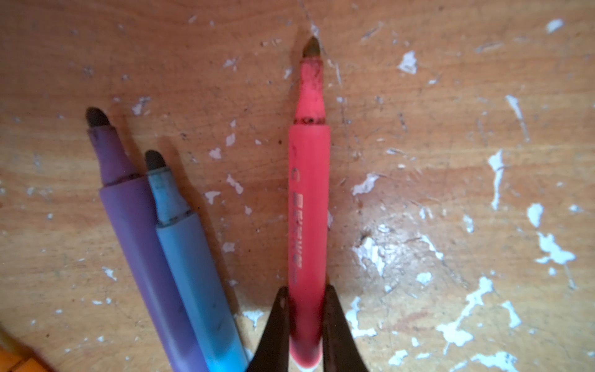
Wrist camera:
Question: Okay, the purple pen at pixel <135, 232> versus the spot at <102, 353>: which one's closer to the camera?
Answer: the purple pen at pixel <135, 232>

Question: The bench at pixel <451, 96> is how far from the camera (millimeters)?
Answer: ~78 millimetres

Question: I'd like the distance from the camera to the pink pen at pixel <309, 199>. Report lengths in millimeters.
Answer: ~74 millimetres

Question: What's the distance to the spot at <166, 337> from the camera position (millimeters)?
Answer: ~87 millimetres

Question: Along the viewing direction, how far away is the spot at <208, 185> (millimeters)?
Answer: ~87 millimetres

Question: Please report the distance between the lens and the spot at <269, 190>. Report lengths in millimeters.
Answer: ~87 millimetres

Question: what's the real distance the pink pen at pixel <309, 199> to the purple pen at pixel <135, 232>
Report lengths in millimeters.
Answer: ~68 millimetres

